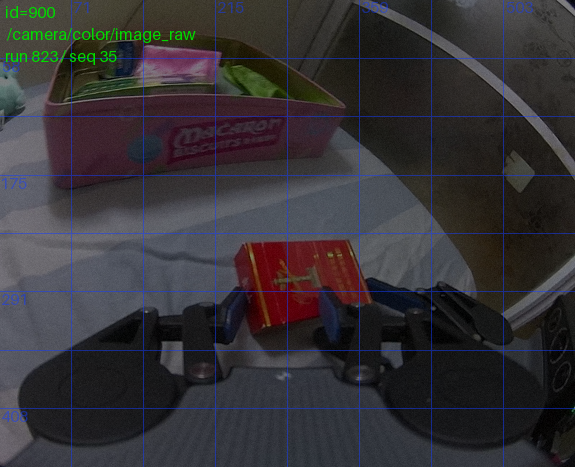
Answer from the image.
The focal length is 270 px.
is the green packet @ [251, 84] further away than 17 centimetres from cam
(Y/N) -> Y
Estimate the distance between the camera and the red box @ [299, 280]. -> 15.4 centimetres
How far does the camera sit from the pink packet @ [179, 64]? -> 25.0 centimetres
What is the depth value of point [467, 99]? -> 34.6 centimetres
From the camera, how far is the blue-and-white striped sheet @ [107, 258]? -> 14.1 centimetres
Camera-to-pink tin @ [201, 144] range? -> 20.7 centimetres
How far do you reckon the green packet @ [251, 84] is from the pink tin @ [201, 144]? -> 9.4 centimetres
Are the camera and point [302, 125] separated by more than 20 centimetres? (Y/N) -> Y
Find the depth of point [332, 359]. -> 16.3 centimetres
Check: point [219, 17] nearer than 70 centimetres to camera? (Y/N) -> Y
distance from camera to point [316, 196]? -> 26.2 centimetres
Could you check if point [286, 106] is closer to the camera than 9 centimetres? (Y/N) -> N
